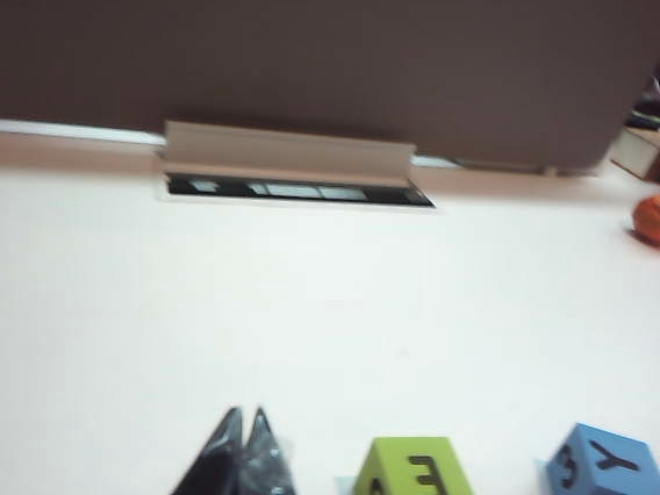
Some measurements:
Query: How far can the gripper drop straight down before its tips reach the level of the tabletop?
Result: Approximately 0.234 m.
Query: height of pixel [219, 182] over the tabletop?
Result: Approximately 0.000 m.
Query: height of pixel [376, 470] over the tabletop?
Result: Approximately 0.041 m.
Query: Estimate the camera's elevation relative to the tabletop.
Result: Approximately 0.314 m.
